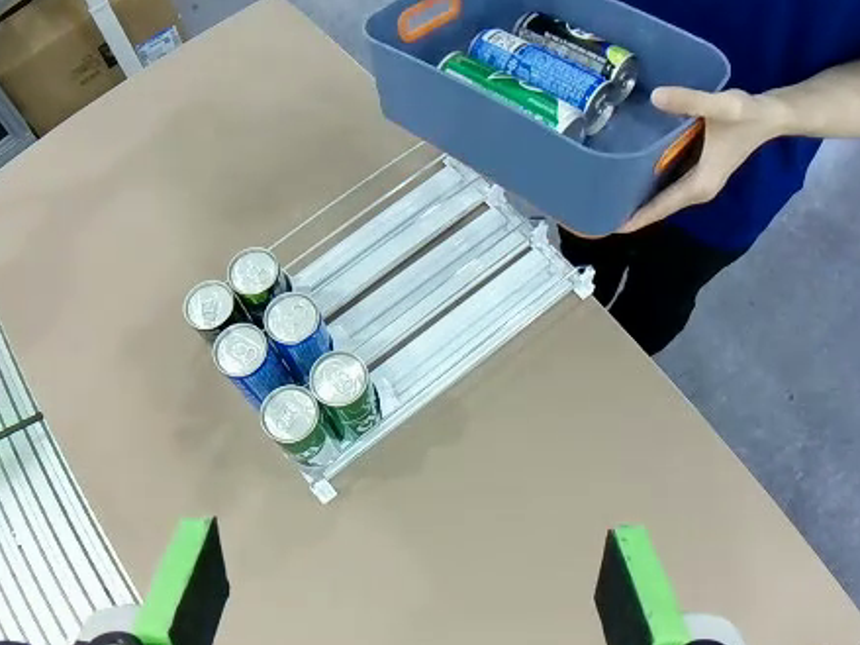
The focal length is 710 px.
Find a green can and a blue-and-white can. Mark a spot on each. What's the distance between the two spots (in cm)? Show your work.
Green can: at (343, 385), depth ≈ 60.9 cm
Blue-and-white can: at (298, 334), depth ≈ 62.8 cm
Gap across the image ≈ 6.1 cm
Depth gap = 62.8 - 60.9 = 1.9 cm
Total distance = sqrt(gap across the image^2 + depth gap^2) = sqrt(6.1^2 + 1.9^2) = 6.4 cm
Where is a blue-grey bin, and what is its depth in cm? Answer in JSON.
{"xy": [594, 183], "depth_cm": 48.6}
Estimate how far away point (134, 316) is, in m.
0.810
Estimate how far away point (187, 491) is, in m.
0.726
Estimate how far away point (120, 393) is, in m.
0.774
